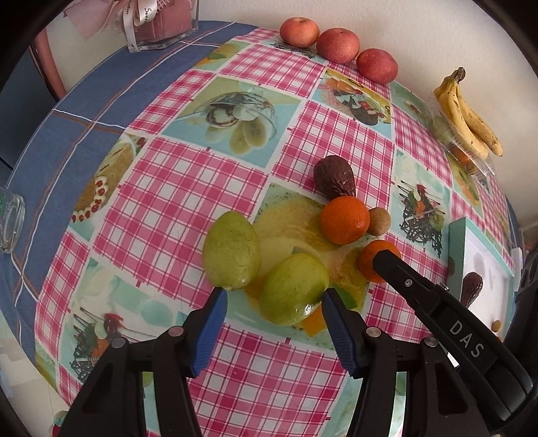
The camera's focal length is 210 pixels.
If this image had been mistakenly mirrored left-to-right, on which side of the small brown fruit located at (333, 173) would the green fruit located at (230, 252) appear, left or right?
right
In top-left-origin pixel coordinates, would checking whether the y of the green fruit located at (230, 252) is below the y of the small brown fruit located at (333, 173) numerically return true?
no
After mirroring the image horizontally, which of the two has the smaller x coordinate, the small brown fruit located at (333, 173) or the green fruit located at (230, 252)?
the small brown fruit
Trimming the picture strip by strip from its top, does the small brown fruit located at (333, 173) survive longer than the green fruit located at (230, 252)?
no
